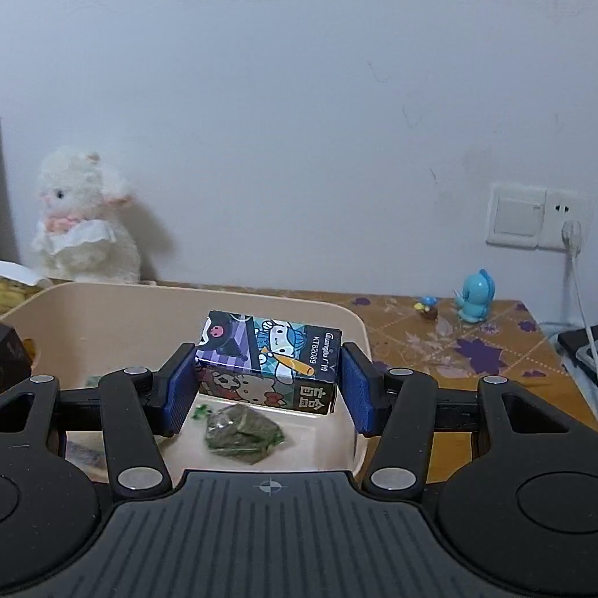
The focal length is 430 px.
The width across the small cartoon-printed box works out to twenty-eight millimetres.
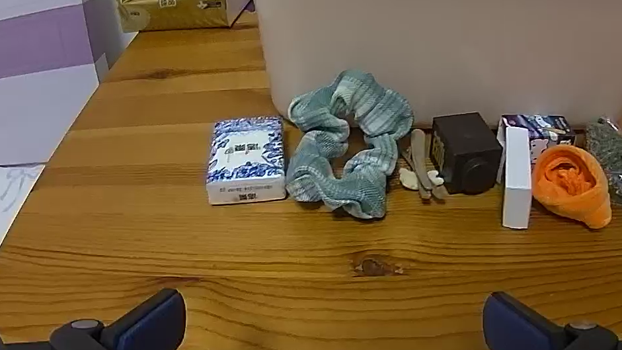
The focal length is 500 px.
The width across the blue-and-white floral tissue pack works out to forty-eight millimetres.
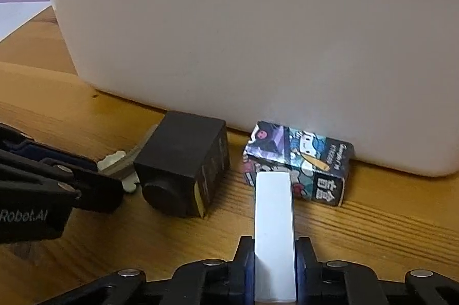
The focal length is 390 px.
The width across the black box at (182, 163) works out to forty-three millimetres.
